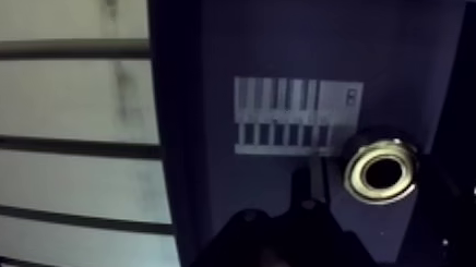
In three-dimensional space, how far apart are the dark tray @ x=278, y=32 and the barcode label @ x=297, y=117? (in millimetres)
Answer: roughly 37 mm
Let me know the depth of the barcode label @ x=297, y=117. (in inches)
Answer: Roughly 6.7 in.
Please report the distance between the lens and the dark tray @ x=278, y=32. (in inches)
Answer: Roughly 5.9 in.
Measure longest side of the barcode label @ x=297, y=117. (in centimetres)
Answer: Approximately 5.0 cm.
